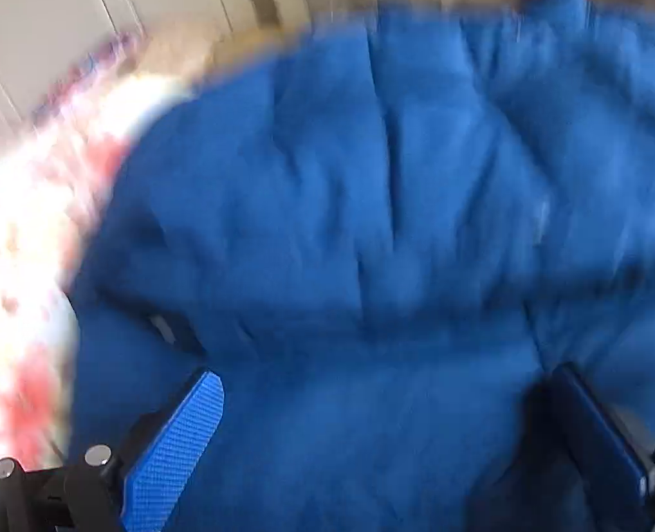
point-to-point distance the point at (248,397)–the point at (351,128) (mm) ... 93
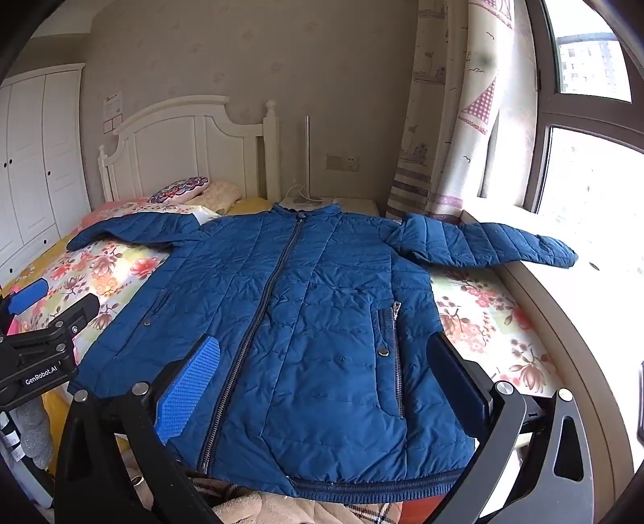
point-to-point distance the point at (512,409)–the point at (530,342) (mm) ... 372
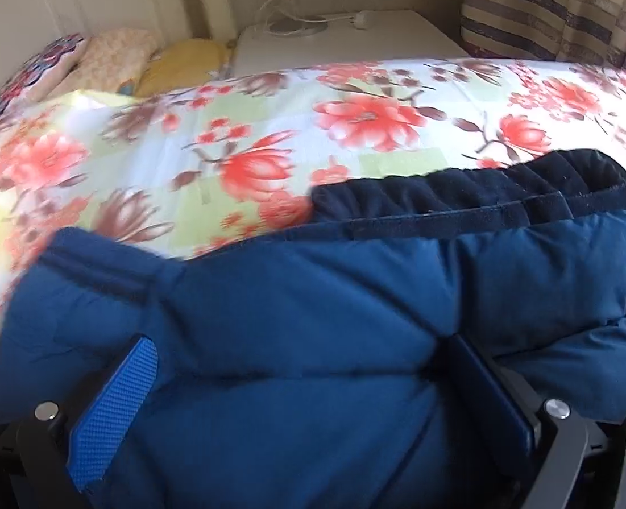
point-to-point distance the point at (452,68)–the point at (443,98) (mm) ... 65
